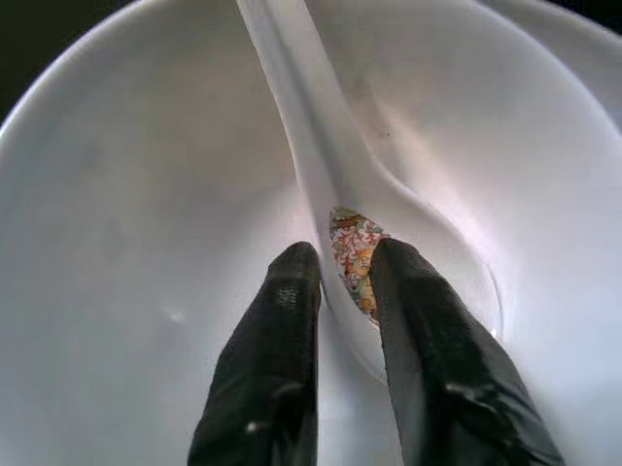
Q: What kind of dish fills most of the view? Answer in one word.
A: Bowl
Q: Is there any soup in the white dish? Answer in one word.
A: No
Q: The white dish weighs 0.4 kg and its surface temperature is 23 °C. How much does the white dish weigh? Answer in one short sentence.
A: The white dish weighs 0.4 kg.
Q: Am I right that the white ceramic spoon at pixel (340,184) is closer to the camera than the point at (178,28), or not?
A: no
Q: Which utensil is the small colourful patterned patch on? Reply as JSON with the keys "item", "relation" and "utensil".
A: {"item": "patterned patch", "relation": "on", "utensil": "spoon"}
